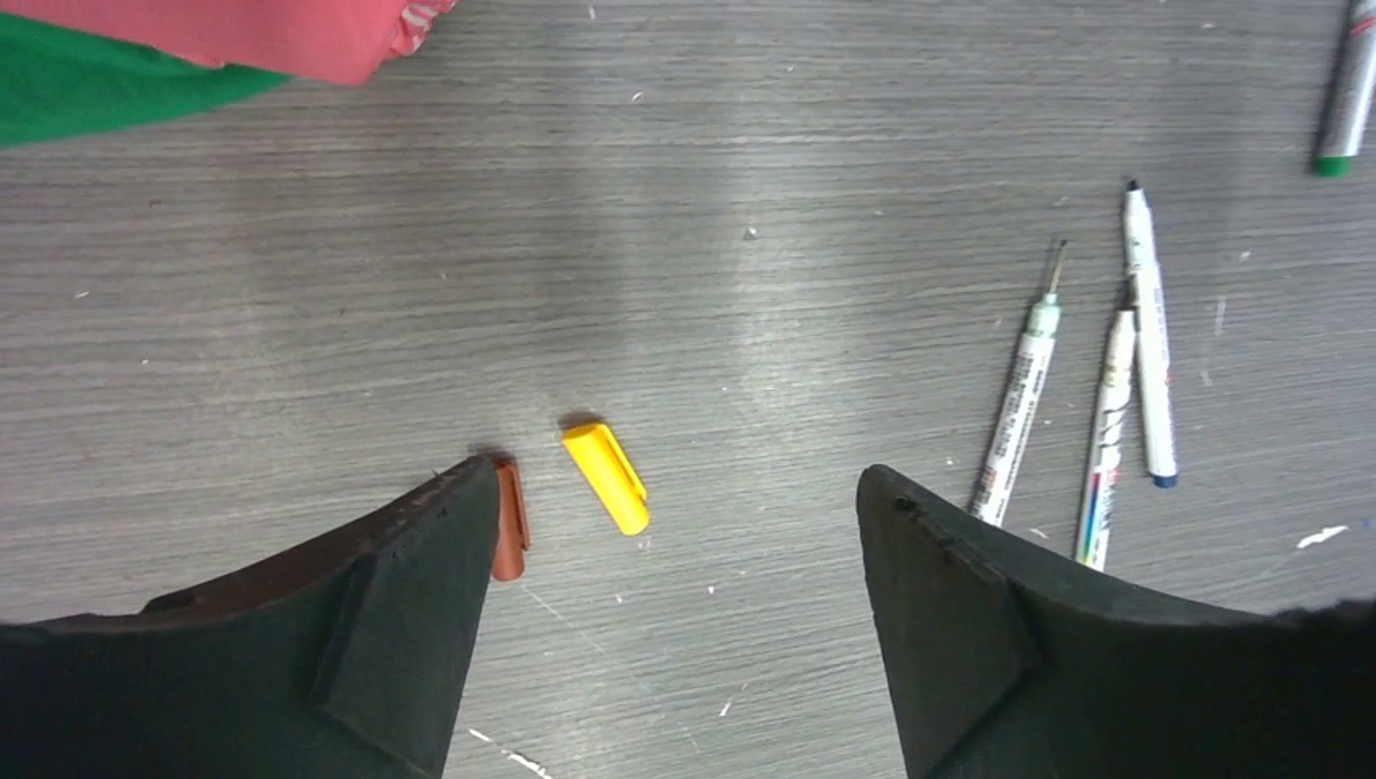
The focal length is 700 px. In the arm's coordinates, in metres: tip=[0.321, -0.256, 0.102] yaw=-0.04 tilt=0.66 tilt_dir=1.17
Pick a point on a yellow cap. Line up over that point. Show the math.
Yellow cap: pixel (589, 442)
Going straight down, the gripper lands at: (610, 384)
Error right in the image ≈ -0.008 m
Error up in the image ≈ -0.015 m
Image right, in the arm's axes = (cos(yaw), sin(yaw)) = (cos(-0.04), sin(-0.04)) = (0.999, -0.040)
Image up, in the arm's axes = (-sin(yaw), cos(yaw)) = (0.040, 0.999)
Move = error right × image right + error up × image up = -0.008 × (0.999, -0.040) + (-0.015) × (0.040, 0.999) = (-0.009, -0.015) m
Target = tip + move = (0.321, -0.256) + (-0.009, -0.015) = (0.312, -0.271) m
Distance to move = √((-0.009)² + (-0.015)²) = 0.017 m
Already lined up (within 0.02 m)? 0.017 < 0.02, so yes
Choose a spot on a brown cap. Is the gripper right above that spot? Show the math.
Brown cap: pixel (518, 544)
Going straight down, the gripper lands at: (610, 384)
Error right in the image ≈ -0.032 m
Error up in the image ≈ -0.050 m
Image right, in the arm's axes = (cos(yaw), sin(yaw)) = (cos(-0.04), sin(-0.04)) = (0.999, -0.040)
Image up, in the arm's axes = (-sin(yaw), cos(yaw)) = (0.040, 0.999)
Move = error right × image right + error up × image up = -0.032 × (0.999, -0.040) + (-0.050) × (0.040, 0.999) = (-0.034, -0.049) m
Target = tip + move = (0.321, -0.256) + (-0.034, -0.049) = (0.287, -0.305) m
Distance to move = √((-0.034)² + (-0.049)²) = 0.060 m
Lined up (within 0.02 m)? 0.060 ≥ 0.02, so no
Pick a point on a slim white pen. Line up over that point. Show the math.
Slim white pen: pixel (1115, 385)
Going straight down, the gripper lands at: (610, 384)
Error right in the image ≈ 0.197 m
Error up in the image ≈ -0.010 m
Image right, in the arm's axes = (cos(yaw), sin(yaw)) = (cos(-0.04), sin(-0.04)) = (0.999, -0.040)
Image up, in the arm's axes = (-sin(yaw), cos(yaw)) = (0.040, 0.999)
Move = error right × image right + error up × image up = 0.197 × (0.999, -0.040) + (-0.010) × (0.040, 0.999) = (0.196, -0.018) m
Target = tip + move = (0.321, -0.256) + (0.196, -0.018) = (0.517, -0.274) m
Distance to move = √(0.196² + (-0.018)²) = 0.197 m
Already lined up (within 0.02 m)? 0.197 ≥ 0.02, so no
